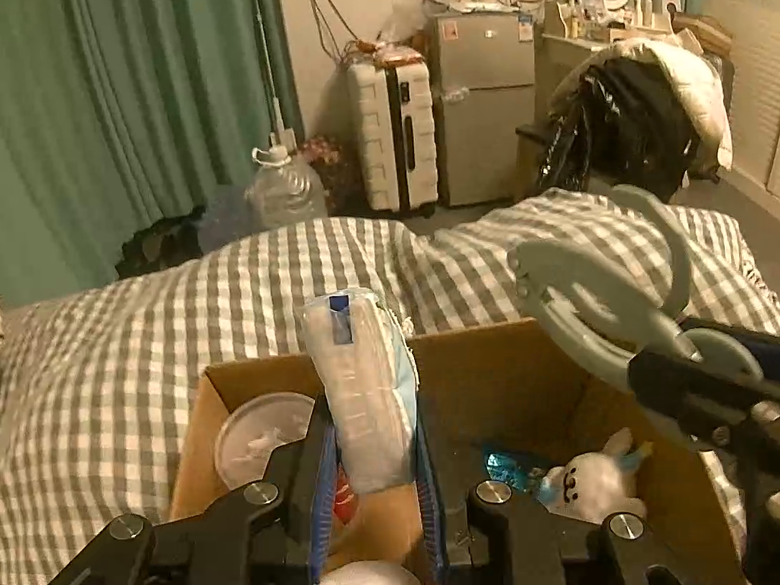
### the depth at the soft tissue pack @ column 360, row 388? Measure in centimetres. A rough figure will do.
I'd estimate 10 cm.

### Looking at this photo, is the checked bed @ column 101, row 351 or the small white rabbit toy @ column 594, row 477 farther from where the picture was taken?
The checked bed, it's more distant.

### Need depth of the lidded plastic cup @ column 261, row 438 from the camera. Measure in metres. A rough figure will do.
Roughly 0.19 m.

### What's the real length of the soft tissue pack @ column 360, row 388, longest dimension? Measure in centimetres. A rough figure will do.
Around 5 cm, longest side.

